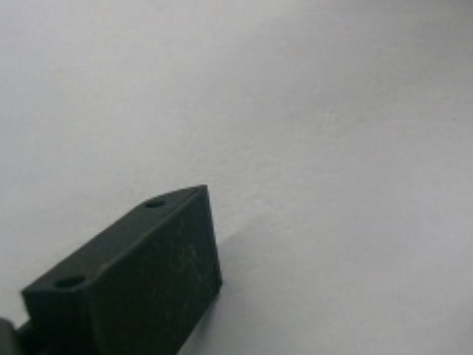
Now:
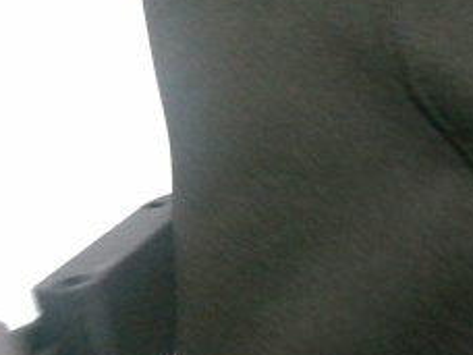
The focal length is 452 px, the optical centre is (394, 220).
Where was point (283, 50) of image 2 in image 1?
out of view
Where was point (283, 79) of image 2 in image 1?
out of view
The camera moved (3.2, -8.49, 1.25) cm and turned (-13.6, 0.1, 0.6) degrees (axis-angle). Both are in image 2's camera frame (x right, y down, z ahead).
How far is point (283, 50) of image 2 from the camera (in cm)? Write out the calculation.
In image 1: out of view, so can't triangulate
Estimated depth ~ 7.9 cm
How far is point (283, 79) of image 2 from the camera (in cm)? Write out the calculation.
In image 1: out of view, so can't triangulate
Estimated depth ~ 7.8 cm
